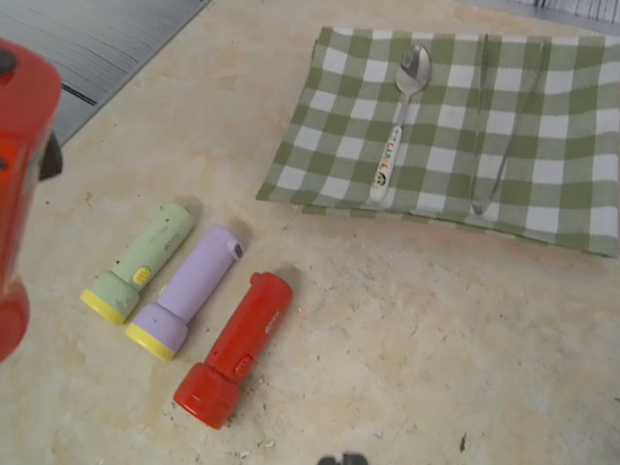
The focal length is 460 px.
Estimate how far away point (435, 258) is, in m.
0.40
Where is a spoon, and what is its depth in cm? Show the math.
Location: (415, 68)
Edge pixels: (371, 188), (423, 46)
Span in the image = √((423 − 371)² + (188 − 46)²) = 151 px
Real span ≈ 15.1 cm
Depth = focal length × real span / span in the image = 460 × 15.1 / 151 = 46.0 cm
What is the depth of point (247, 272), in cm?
43.8
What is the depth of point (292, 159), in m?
0.47
